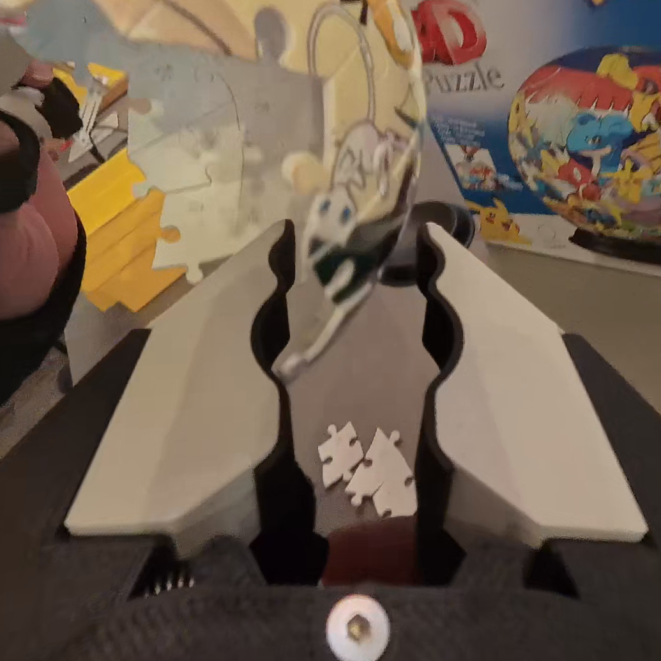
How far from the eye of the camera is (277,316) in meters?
0.104

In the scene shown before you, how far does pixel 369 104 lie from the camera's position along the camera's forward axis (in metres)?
0.073

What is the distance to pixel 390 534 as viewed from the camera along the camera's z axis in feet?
0.870

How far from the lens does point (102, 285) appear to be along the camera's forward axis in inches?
21.62

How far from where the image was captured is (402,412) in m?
0.314

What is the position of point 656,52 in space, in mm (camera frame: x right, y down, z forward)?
(124, -106, 178)

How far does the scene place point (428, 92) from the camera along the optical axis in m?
0.274

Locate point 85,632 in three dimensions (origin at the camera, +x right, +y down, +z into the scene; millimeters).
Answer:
(-23, 28, 54)

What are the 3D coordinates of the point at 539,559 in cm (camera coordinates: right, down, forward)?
(2.6, 2.8, 6.6)

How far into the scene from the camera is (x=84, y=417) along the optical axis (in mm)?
80

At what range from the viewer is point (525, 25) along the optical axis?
20.2 centimetres

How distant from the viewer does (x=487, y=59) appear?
0.754ft
